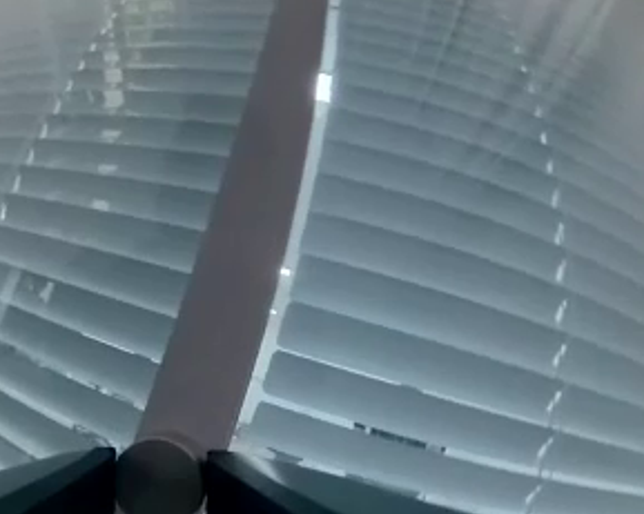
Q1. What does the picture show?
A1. A wrist or gripper camera's view of window blinds with a dark post running up between two sections, and dark gripper parts at the bottom edge.

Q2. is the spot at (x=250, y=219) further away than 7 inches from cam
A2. nope

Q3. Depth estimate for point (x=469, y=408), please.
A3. 6.4 inches

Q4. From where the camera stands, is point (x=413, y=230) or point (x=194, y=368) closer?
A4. point (x=194, y=368)

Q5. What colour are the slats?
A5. Pale blue-grey.

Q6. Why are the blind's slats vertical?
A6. They aren't; they run roughly horizontally.

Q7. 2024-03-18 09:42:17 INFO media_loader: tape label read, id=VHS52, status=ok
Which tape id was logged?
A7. The logged tape id is VHS52.

